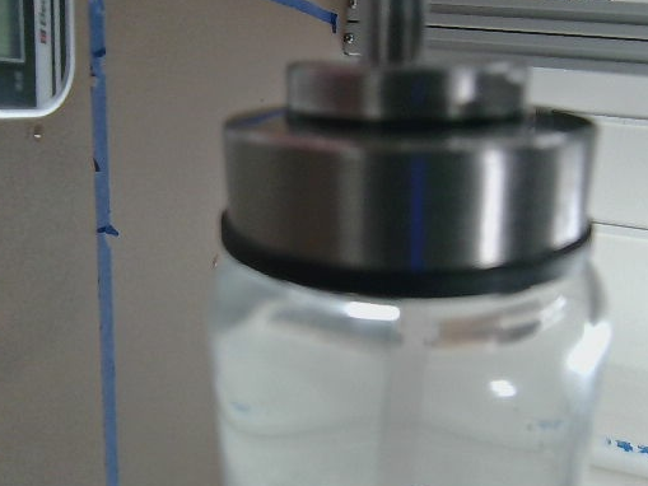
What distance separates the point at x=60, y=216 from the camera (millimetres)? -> 249
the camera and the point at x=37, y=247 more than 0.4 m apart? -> no
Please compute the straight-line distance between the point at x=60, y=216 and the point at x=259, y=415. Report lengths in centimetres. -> 13.8
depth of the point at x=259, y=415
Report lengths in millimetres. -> 304
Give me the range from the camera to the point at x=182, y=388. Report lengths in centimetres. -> 38.1
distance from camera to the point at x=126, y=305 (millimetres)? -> 307
